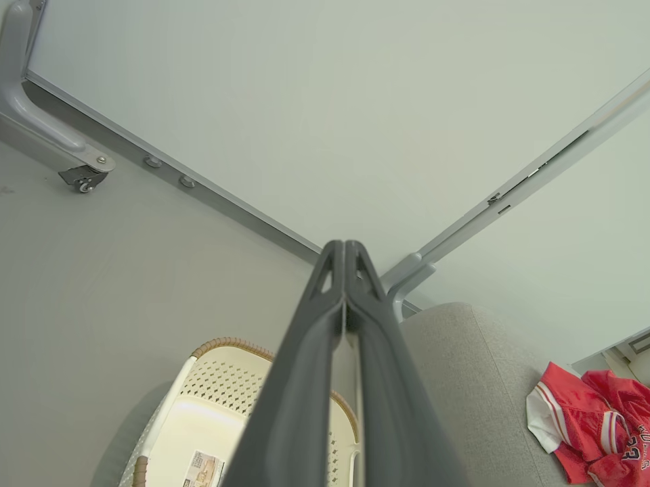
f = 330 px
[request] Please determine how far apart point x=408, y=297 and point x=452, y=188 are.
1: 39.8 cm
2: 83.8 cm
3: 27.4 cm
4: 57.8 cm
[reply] 1: 39.8 cm
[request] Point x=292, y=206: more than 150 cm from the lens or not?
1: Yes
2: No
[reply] 2: No
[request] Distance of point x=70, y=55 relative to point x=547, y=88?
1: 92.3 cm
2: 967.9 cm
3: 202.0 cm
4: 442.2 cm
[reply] 1: 92.3 cm
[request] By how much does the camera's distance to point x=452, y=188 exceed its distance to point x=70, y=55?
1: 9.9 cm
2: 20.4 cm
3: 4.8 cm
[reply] 2: 20.4 cm
